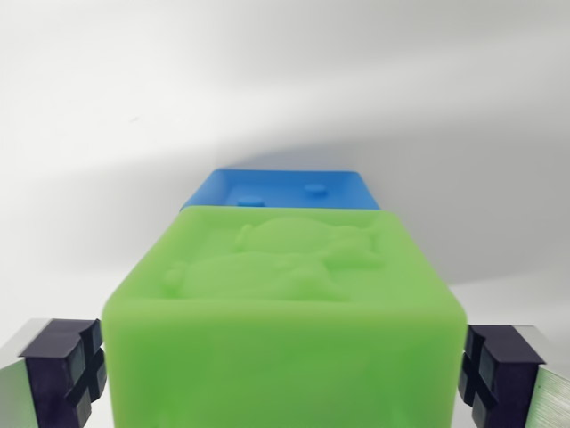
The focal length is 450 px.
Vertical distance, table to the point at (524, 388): 7.7 centimeters.
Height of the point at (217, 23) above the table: 0.0 centimeters.
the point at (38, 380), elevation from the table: 8.0 centimeters.
